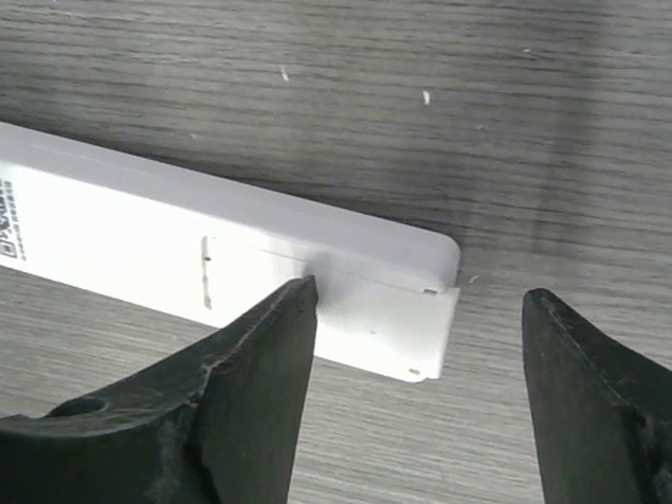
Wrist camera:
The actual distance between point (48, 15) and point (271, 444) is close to 122 mm.
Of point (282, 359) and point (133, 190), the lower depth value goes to point (282, 359).
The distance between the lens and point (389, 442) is 206 mm.
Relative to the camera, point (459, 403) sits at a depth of 186 mm.
